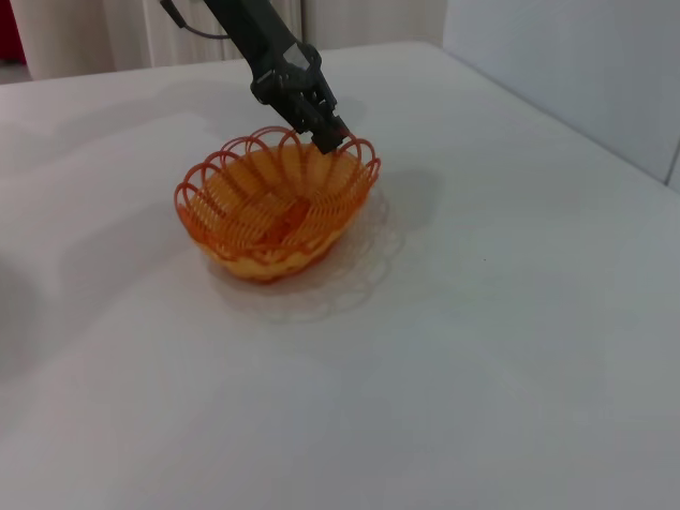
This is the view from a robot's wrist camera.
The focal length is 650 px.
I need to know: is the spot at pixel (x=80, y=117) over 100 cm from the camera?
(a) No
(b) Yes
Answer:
(a) No
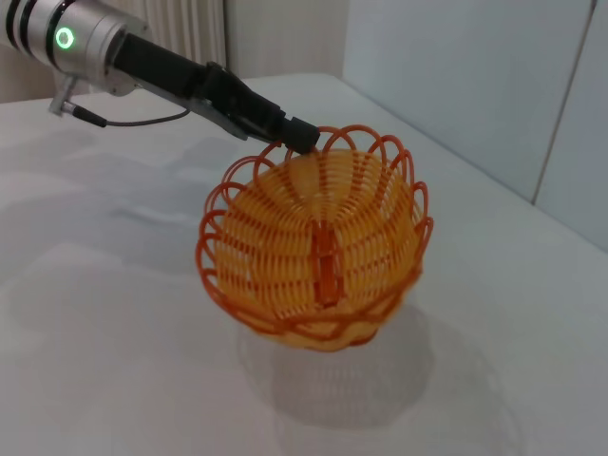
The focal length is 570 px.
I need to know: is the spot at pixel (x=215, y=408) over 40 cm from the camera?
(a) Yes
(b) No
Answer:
(b) No
